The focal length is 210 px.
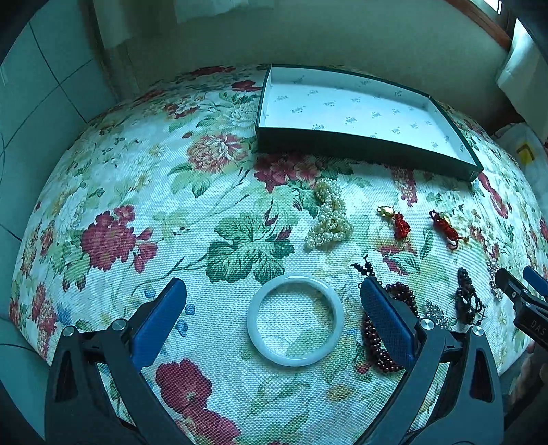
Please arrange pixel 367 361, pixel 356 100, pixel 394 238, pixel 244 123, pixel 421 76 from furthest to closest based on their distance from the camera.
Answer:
1. pixel 421 76
2. pixel 356 100
3. pixel 244 123
4. pixel 394 238
5. pixel 367 361

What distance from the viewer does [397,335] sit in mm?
68

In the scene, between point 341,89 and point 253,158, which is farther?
point 341,89

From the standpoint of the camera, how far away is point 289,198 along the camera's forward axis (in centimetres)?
19.4

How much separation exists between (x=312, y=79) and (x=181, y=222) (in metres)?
0.32

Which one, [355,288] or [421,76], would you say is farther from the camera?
[421,76]

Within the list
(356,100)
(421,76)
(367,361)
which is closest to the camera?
(367,361)

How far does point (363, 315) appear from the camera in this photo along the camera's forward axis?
14.2 cm

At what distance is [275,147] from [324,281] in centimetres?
14.3

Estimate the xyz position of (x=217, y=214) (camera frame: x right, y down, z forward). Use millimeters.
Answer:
(-50, -6, 186)

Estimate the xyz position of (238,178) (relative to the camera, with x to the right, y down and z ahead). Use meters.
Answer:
(-0.035, -0.043, 0.206)

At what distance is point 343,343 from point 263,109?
262 millimetres

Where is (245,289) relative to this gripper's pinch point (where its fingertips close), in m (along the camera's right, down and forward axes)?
(-0.021, 0.017, 0.023)

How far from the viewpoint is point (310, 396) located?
11.2 centimetres

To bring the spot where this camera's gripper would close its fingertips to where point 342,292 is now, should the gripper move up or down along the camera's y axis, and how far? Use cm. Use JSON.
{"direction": "down", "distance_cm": 2.1}

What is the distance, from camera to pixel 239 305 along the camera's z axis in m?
0.15

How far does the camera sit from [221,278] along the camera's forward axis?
0.16 metres

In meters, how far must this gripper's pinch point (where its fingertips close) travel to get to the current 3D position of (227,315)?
0.05

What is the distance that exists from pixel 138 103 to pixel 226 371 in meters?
0.48

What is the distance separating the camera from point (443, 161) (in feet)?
0.64

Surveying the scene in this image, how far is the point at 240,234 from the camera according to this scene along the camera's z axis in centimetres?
17.6

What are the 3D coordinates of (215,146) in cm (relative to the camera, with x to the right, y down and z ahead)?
(-6.8, -8.7, 23.0)

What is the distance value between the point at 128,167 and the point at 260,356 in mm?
260

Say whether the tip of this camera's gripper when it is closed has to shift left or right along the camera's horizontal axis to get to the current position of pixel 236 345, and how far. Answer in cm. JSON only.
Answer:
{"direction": "left", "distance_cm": 2.6}

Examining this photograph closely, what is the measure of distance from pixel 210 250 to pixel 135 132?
251mm

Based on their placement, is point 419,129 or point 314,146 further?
point 419,129

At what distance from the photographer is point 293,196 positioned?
0.640 feet
